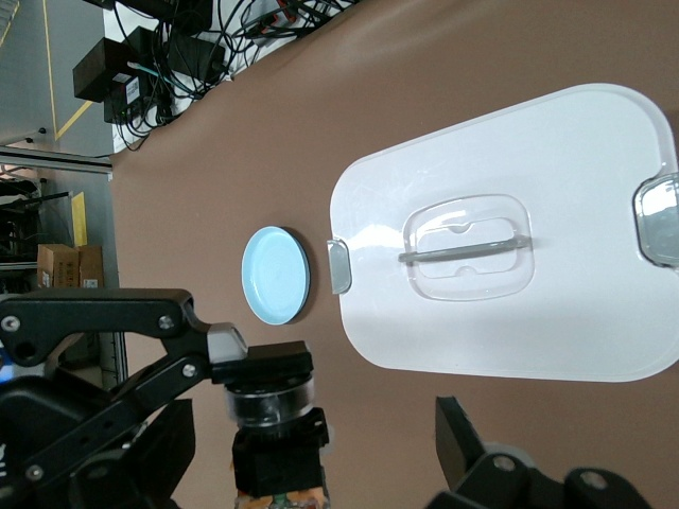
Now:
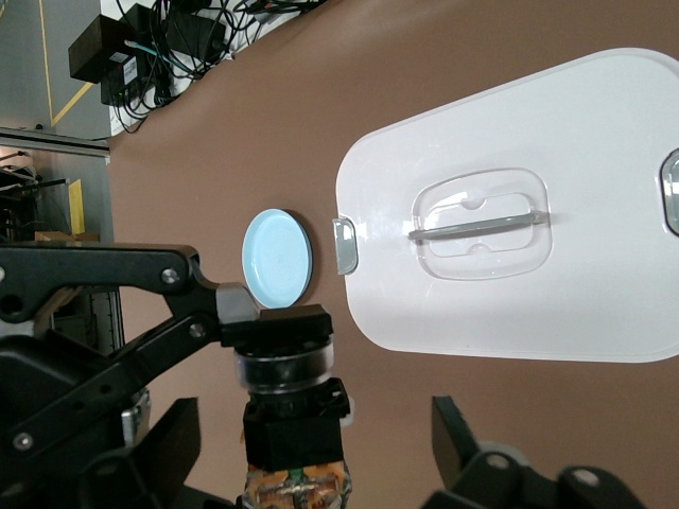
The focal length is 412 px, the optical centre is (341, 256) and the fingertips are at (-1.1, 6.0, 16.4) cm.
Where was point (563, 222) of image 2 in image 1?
[545, 246]
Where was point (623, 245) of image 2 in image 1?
[601, 269]
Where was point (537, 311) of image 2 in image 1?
[522, 331]
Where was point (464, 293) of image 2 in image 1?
[452, 313]
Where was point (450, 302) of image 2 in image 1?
[439, 322]
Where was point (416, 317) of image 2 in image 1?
[407, 336]
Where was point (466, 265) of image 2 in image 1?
[454, 286]
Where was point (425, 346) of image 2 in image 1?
[417, 364]
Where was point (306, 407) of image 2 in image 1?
[289, 438]
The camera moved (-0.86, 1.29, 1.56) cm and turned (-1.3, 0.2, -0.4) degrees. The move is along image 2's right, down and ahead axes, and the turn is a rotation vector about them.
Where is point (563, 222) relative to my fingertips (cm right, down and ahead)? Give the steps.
Same point in image 1: (545, 246)
Lens distortion: small
With the camera's turn undone = (545, 246) rotated by (1.3, -0.2, 0.4) degrees = (543, 238)
Parallax in x = 543 - 563 = -20 px
Pixels from centre = 543 - 341 = 202 px
Depth = (focal length × move right - pixels from centre × move ahead) / parallax = (412 × (-0.86) - 202 × 1.56) / (-20) = (-354.32 - 315.12) / (-20) = -669.44 / (-20) = 33.5 cm
Right of the camera ≈ 18.2 cm
Down from the camera ≈ -2.8 cm
From the fingertips = (right, down, depth) - fingertips = (18.2, -2.8, 33.5) - (-1.1, 6.0, 16.4) = (19.3, -8.8, 17.1) cm
Would the fingertips close on that exact spot? no
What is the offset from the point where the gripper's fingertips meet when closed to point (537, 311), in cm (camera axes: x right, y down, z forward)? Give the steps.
Same point in image 1: (522, 331)
Lens distortion: small
With the camera's turn undone = (522, 331) rotated by (1.3, -0.2, 0.4) degrees = (519, 323)
Parallax in x = 519 - 537 = -18 px
Pixels from centre = 519 - 341 = 178 px
Depth = (focal length × move right - pixels from centre × move ahead) / parallax = (412 × (-0.86) - 178 × 1.56) / (-18) = (-354.32 - 277.68) / (-18) = -632 / (-18) = 35.1 cm
Right of the camera = (x - centre x) × depth / focal length = (537 - 341) × 35.1 / 412 = 16.7 cm
Down from the camera = (y - centre y) × depth / focal length = (311 - 256) × 35.1 / 412 = 4.7 cm
From the fingertips = (right, down, depth) - fingertips = (16.7, 4.7, 35.1) - (-1.1, 6.0, 16.4) = (17.8, -1.3, 18.7) cm
Would the fingertips close on that exact spot? no
